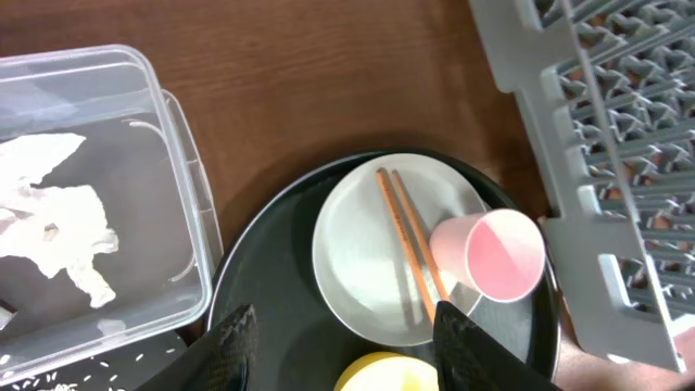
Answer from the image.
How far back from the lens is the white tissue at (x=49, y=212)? 10.4 inches
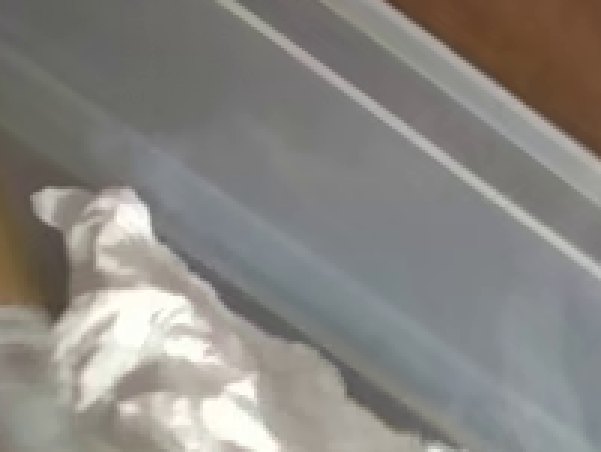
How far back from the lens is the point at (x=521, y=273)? 7.2 inches
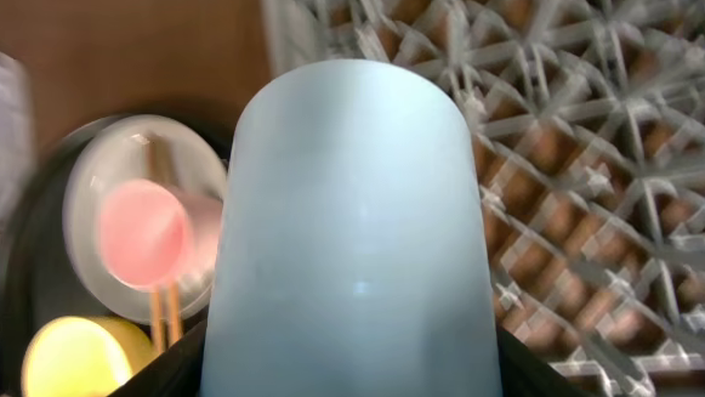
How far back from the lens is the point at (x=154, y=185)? 10.9 inches
